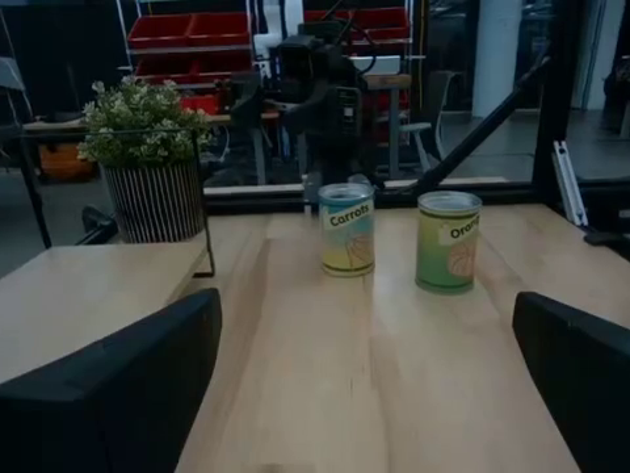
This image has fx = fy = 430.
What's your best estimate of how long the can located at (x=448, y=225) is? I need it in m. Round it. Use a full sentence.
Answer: Judging from the image, the can located at (x=448, y=225) is about 0.11 meters long.
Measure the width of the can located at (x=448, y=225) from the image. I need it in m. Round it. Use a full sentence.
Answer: The breadth of the can located at (x=448, y=225) is about 0.06 meters.
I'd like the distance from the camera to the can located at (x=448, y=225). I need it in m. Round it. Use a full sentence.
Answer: The can located at (x=448, y=225) has a depth from the camera of 0.44 meters.
